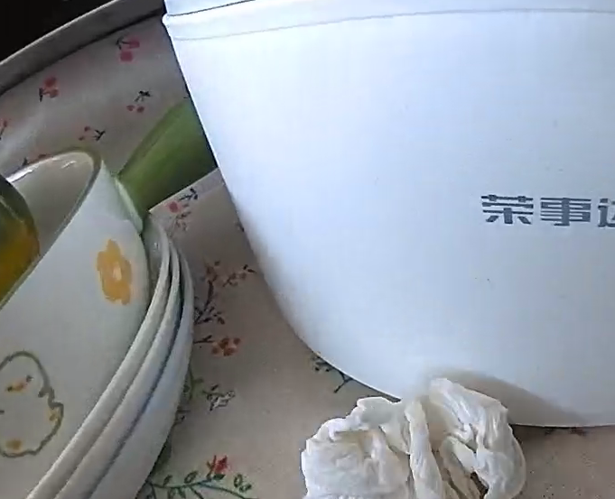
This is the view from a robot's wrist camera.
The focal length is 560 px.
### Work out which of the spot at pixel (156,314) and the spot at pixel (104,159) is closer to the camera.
The spot at pixel (156,314), I think.

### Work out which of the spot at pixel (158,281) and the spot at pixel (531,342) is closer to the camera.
The spot at pixel (531,342), I think.

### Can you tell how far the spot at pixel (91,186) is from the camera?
Depth: 5.9 inches.

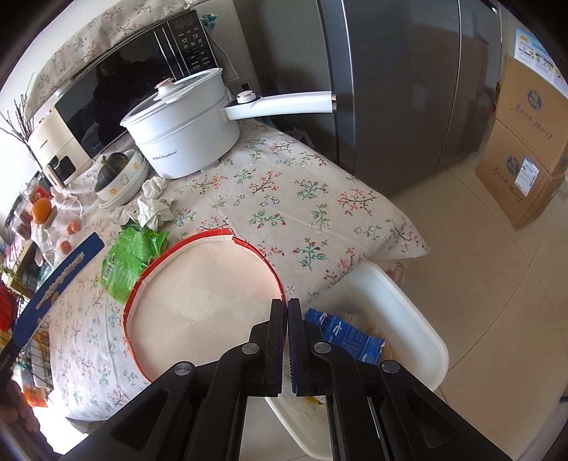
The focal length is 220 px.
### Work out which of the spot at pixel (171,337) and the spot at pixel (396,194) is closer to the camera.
The spot at pixel (171,337), I think.

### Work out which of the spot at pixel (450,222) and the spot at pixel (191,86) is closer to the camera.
The spot at pixel (191,86), I think.

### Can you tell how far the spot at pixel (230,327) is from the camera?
Depth: 4.8 inches.

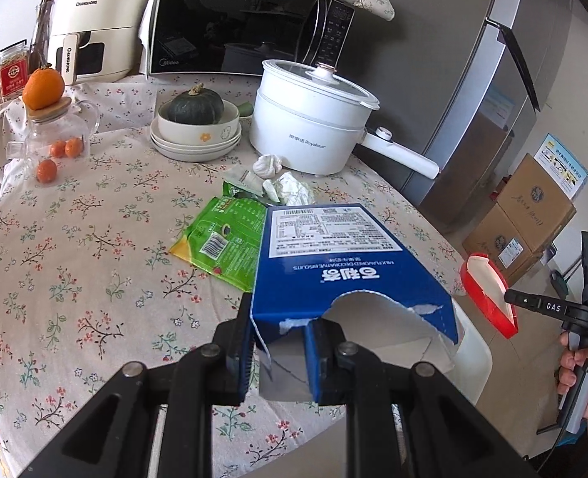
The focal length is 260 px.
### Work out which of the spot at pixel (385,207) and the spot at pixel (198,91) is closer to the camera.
The spot at pixel (198,91), I think.

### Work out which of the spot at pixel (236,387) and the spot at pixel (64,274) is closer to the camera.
The spot at pixel (236,387), I think.

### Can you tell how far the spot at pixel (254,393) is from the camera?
Depth: 8.2 inches.

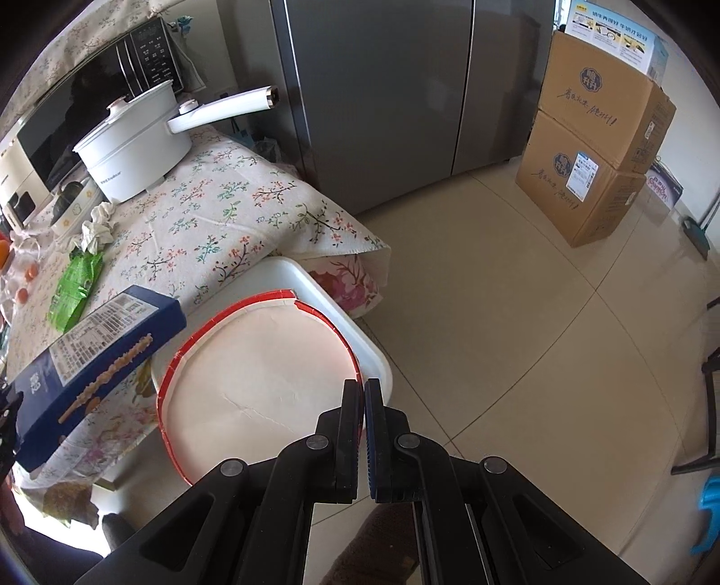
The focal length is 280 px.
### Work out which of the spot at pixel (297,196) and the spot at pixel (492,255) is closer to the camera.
The spot at pixel (297,196), I think.

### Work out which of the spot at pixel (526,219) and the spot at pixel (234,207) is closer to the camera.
The spot at pixel (234,207), I think.

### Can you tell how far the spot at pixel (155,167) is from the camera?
Depth: 13.3 inches.

